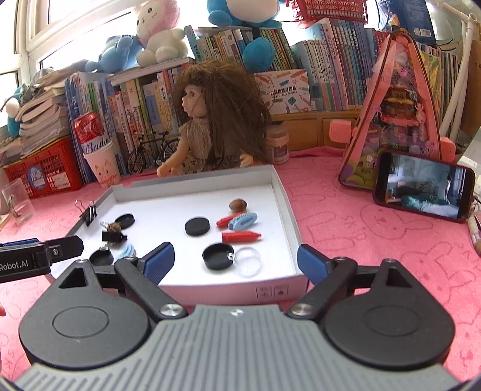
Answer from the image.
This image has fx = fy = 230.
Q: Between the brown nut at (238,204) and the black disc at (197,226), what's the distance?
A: 6.4 cm
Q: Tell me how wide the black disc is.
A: 3.3 cm
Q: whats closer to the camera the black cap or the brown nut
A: The black cap
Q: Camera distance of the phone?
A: 23.7 cm
